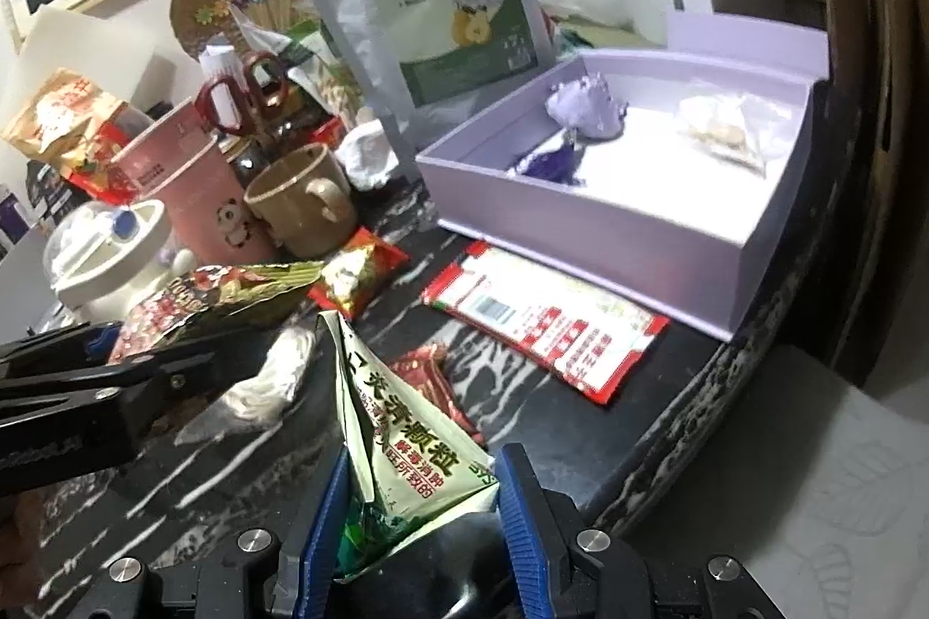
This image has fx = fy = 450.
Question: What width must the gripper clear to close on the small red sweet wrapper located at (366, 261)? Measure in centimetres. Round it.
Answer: 4 cm.

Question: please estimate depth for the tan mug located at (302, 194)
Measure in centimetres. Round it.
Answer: 33 cm.

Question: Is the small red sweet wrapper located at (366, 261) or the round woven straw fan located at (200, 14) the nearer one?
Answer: The small red sweet wrapper.

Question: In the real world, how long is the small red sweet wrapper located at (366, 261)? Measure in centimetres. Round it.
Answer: 6 cm.

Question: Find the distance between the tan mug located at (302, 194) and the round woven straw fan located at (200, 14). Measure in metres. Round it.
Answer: 0.39 m.

